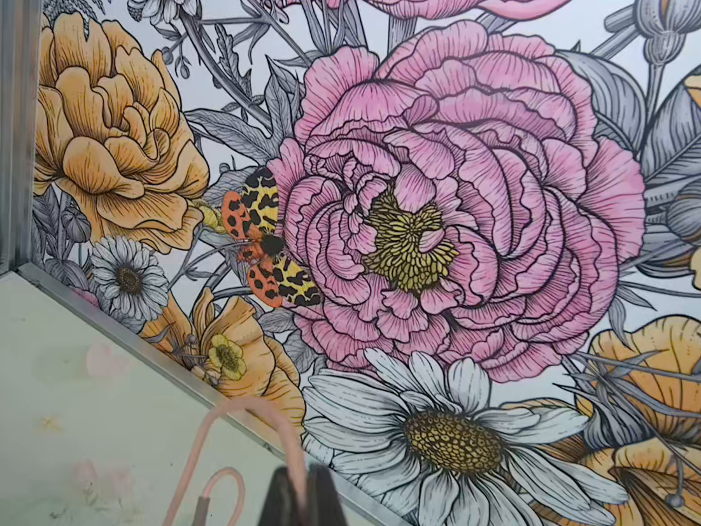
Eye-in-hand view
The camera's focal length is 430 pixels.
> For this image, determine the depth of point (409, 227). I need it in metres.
Approximately 0.427 metres.
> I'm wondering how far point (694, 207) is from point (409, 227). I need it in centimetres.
Approximately 21.8 centimetres.
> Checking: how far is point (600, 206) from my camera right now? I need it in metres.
Approximately 0.378 metres.
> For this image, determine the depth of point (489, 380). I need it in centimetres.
Approximately 46.5 centimetres.
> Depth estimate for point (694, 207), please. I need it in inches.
Approximately 14.3 inches.
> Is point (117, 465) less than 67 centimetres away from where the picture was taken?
Yes.
